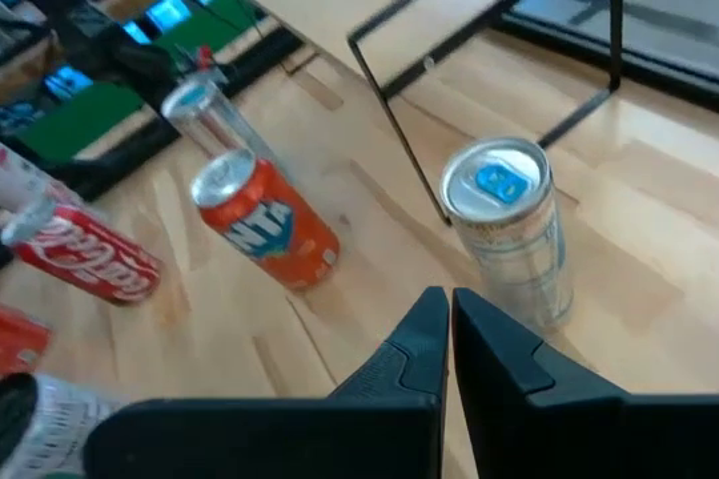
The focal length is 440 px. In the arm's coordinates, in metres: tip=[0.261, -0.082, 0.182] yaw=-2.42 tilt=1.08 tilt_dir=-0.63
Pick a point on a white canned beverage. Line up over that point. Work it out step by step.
White canned beverage: pixel (495, 190)
Where the gripper would land: (560, 461)
Offset right in the picture ≈ 0.007 m, after correcting for the viewing angle (in raw pixels, the point is left of the landing spot)
Offset up in the picture ≈ 0.084 m
Picture right, in the arm's axes = (cos(yaw), sin(yaw)) = (cos(-2.42), sin(-2.42)) = (-0.751, -0.661)
Picture up, in the arm's axes = (-sin(yaw), cos(yaw)) = (0.661, -0.751)
Move = offset right * picture right + offset up * picture up = 0.007 * (-0.751, -0.661) + 0.084 * (0.661, -0.751) = (0.050, -0.068) m
New position = tip + move = (0.261, -0.082) + (0.050, -0.068) = (0.311, -0.150) m
Length of the move = sqrt(0.050^2 + (-0.068)^2) = 0.084 m
Already lined up (within 0.02 m)? 0.084 >= 0.02, so no
